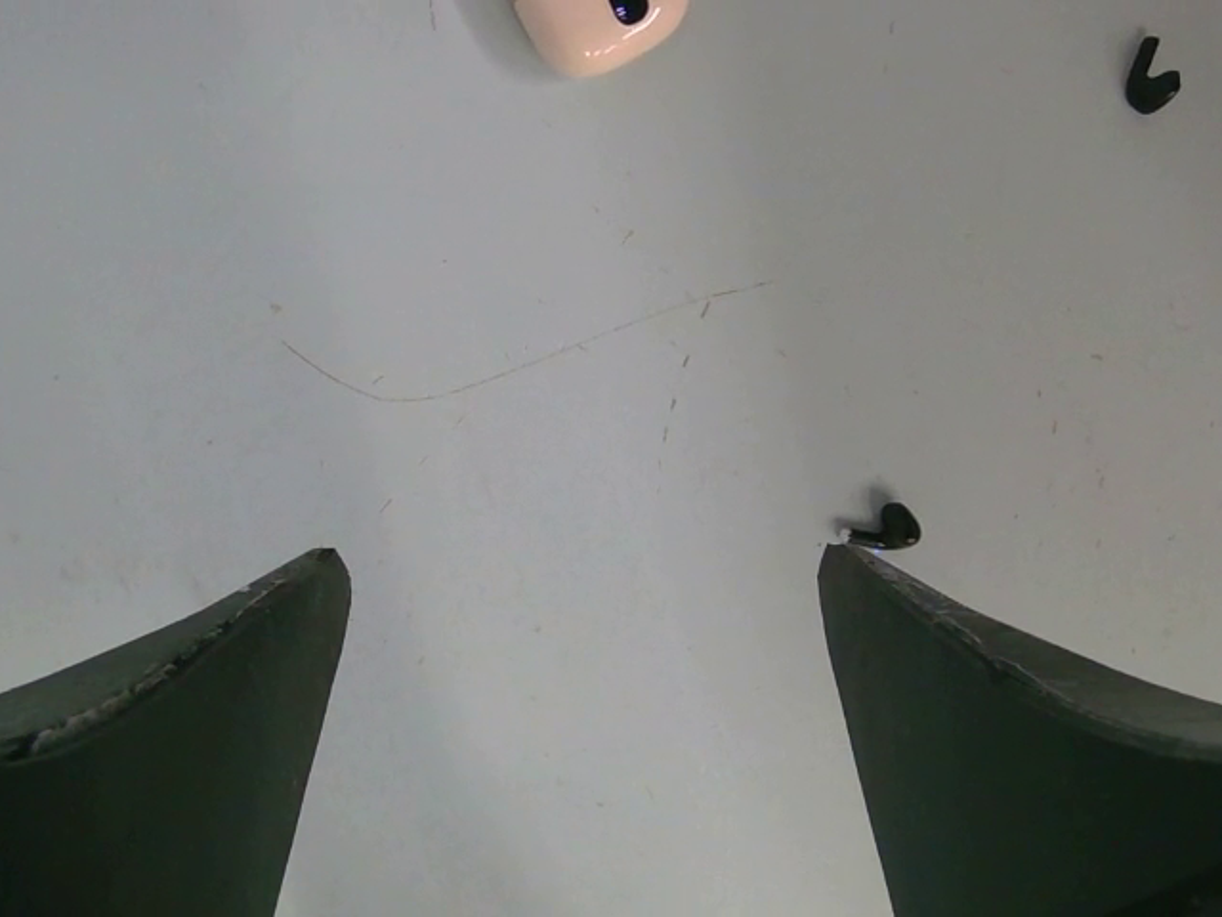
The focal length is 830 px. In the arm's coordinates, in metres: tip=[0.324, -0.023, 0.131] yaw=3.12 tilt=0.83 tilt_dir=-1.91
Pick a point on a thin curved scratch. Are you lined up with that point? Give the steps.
Thin curved scratch: pixel (390, 400)
Spot straight below the gripper: (461, 484)
Offset right in the picture ≈ -0.022 m
Offset up in the picture ≈ 0.028 m
Picture right, in the arm's axes = (cos(yaw), sin(yaw)) = (cos(3.12), sin(3.12)) = (-1.000, 0.022)
Picture up, in the arm's axes = (-sin(yaw), cos(yaw)) = (-0.022, -1.000)
Move = offset right * picture right + offset up * picture up = -0.022 * (-1.000, 0.022) + 0.028 * (-0.022, -1.000) = (0.021, -0.028) m
Goal = tip + move = (0.324, -0.023) + (0.021, -0.028) = (0.345, -0.051) m
Distance to move = sqrt(0.021^2 + (-0.028)^2) = 0.035 m
Lined up (within 0.02 m)? 0.035 >= 0.02, so no
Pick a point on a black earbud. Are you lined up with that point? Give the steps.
Black earbud: pixel (896, 535)
Spot straight below the gripper: (461, 484)
Offset right in the picture ≈ 0.169 m
Offset up in the picture ≈ -0.026 m
Picture right, in the arm's axes = (cos(yaw), sin(yaw)) = (cos(3.12), sin(3.12)) = (-1.000, 0.022)
Picture up, in the arm's axes = (-sin(yaw), cos(yaw)) = (-0.022, -1.000)
Move = offset right * picture right + offset up * picture up = 0.169 * (-1.000, 0.022) + (-0.026) * (-0.022, -1.000) = (-0.168, 0.030) m
Goal = tip + move = (0.324, -0.023) + (-0.168, 0.030) = (0.156, 0.007) m
Distance to move = sqrt((-0.168)^2 + 0.030^2) = 0.171 m
Lined up (within 0.02 m)? 0.171 >= 0.02, so no
